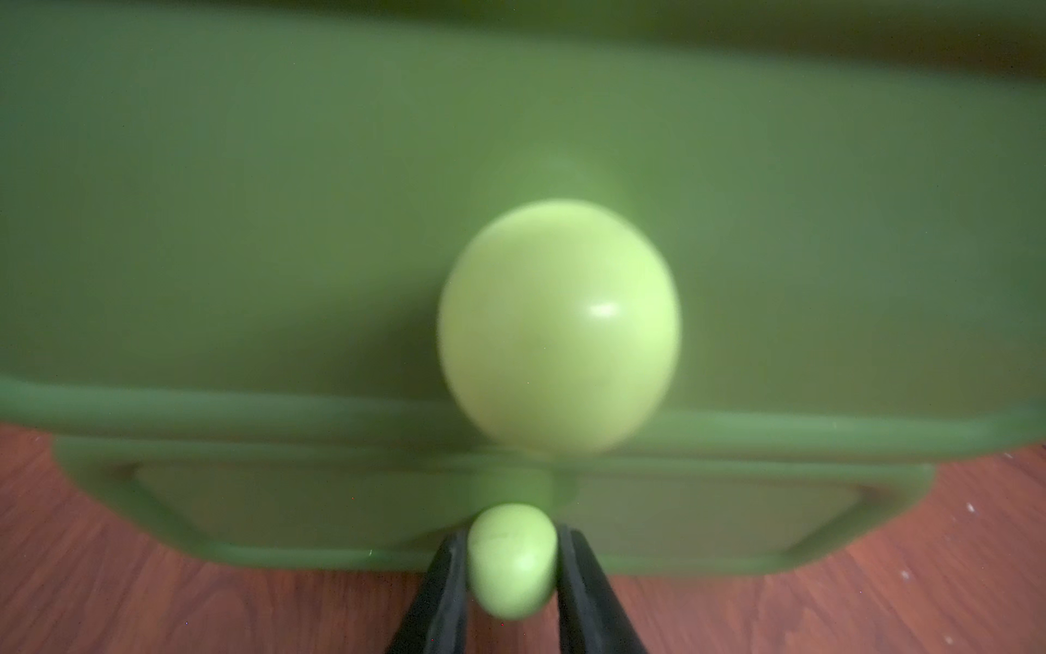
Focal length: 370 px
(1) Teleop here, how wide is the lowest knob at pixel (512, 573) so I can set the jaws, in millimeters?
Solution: 19 mm.
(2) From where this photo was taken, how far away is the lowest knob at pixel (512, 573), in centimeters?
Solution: 8 cm.
